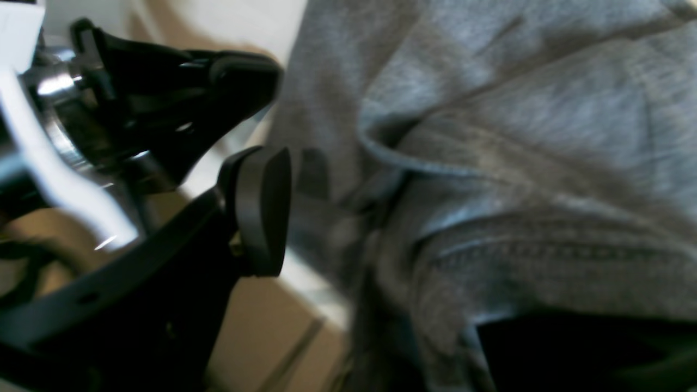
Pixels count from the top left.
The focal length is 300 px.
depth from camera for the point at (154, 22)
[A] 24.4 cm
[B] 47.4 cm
A
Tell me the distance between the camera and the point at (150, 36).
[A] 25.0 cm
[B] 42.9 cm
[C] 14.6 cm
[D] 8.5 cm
A
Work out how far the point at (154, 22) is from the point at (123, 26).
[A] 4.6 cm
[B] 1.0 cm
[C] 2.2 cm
A
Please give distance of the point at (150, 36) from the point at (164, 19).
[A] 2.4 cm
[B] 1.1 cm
A
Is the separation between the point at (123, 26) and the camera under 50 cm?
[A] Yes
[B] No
A
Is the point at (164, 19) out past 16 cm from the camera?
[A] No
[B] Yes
B
